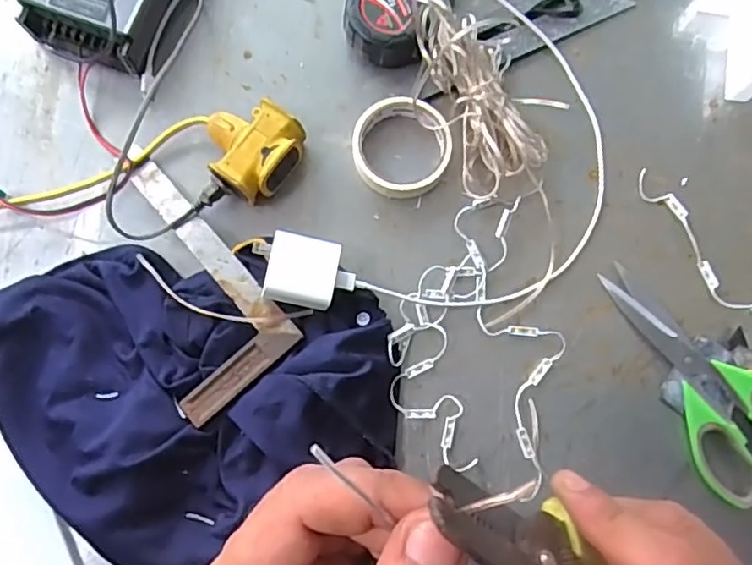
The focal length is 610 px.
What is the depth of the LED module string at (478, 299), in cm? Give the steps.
Opposite edges: (497, 200), (449, 465)
Physical size ≈ 23.6 cm
Apparent size = √((497 − 449)² + (465 − 200)²) = 269 px
Distance from the camera = focal length × physical size / apparent size = 610 × 23.6 / 269 = 53.5 cm
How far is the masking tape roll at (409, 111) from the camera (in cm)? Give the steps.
Opposite edges: (402, 96), (402, 198)
Physical size ≈ 9.5 cm
Apparent size = 198 − 96 = 102 px
Distance from the camera = focal length × physical size / apparent size = 610 × 9.5 / 102 = 56.8 cm
